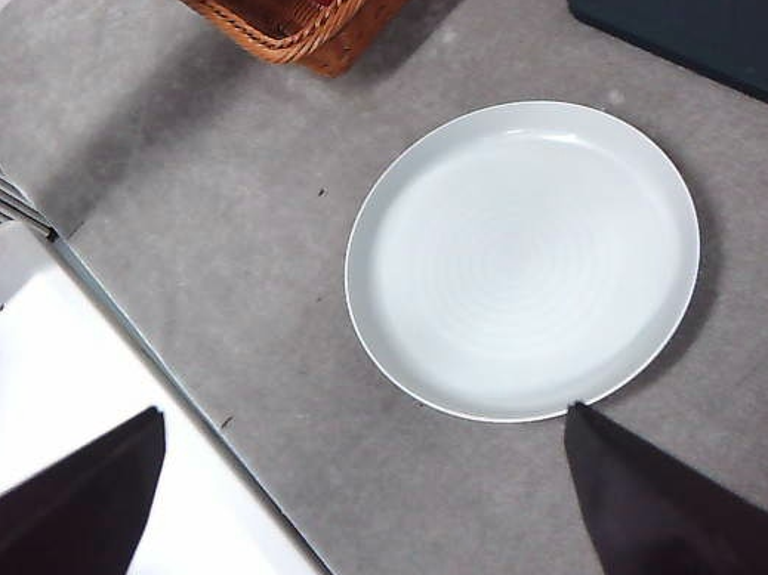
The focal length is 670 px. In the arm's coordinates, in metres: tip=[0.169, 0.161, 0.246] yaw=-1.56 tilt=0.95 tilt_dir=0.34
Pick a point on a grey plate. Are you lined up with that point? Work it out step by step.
Grey plate: pixel (523, 259)
Spot straight below the gripper: (568, 555)
Offset right in the image ~ -0.002 m
Offset up in the image ~ 0.147 m
Image right, in the arm's axes = (cos(yaw), sin(yaw)) = (cos(-1.56), sin(-1.56)) = (0.011, -1.000)
Image up, in the arm's axes = (-sin(yaw), cos(yaw)) = (1.000, 0.011)
Move = offset right * image right + offset up * image up = -0.002 * (0.011, -1.000) + 0.147 * (1.000, 0.011) = (0.147, 0.004) m
Goal = tip + move = (0.169, 0.161) + (0.147, 0.004) = (0.316, 0.165) m
Distance to move = sqrt(0.147**2 + 0.004**2) = 0.147 m
Lined up (within 0.02 m)? 0.147 >= 0.02, so no
